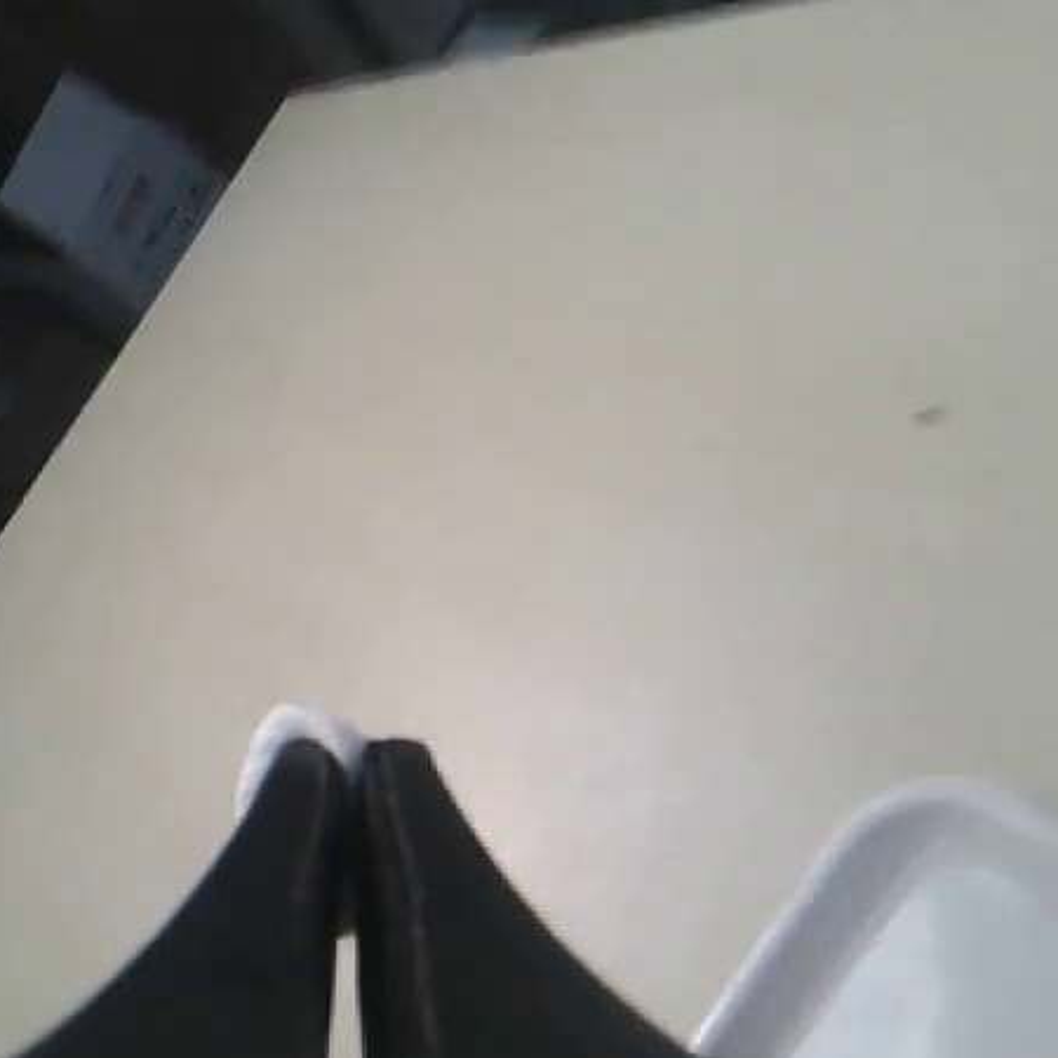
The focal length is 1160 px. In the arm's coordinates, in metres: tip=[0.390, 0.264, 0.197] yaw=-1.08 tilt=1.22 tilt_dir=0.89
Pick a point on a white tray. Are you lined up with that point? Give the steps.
White tray: pixel (929, 988)
Spot straight below the gripper: right of the image
Offset right in the image: about -0.025 m
Offset up in the image: about 0.037 m
Image right, in the arm's axes = (cos(yaw), sin(yaw)) = (cos(-1.08), sin(-1.08)) = (0.471, -0.882)
Image up, in the arm's axes = (-sin(yaw), cos(yaw)) = (0.882, 0.471)
Move = offset right * image right + offset up * image up = -0.025 * (0.471, -0.882) + 0.037 * (0.882, 0.471) = (0.021, 0.039) m
Goal = tip + move = (0.390, 0.264) + (0.021, 0.039) = (0.411, 0.303) m
Distance to move = sqrt(0.021^2 + 0.039^2) = 0.044 m
Lined up (within 0.02 m)? 0.044 >= 0.02, so no
